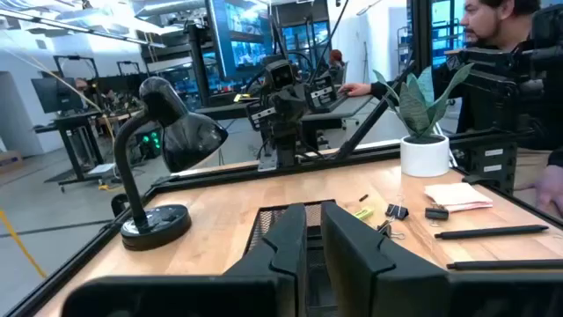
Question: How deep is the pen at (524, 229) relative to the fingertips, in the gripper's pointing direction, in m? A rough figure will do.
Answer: The approach-axis offset between the TCP and the pen at (524, 229) is 0.23 m.

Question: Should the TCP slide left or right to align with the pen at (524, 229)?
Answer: Relative to my fingers, the pen at (524, 229) is on my right.

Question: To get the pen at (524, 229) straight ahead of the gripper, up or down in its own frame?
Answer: In the gripper's own frame, pointing straight at the pen at (524, 229) requires the gripper to move down.

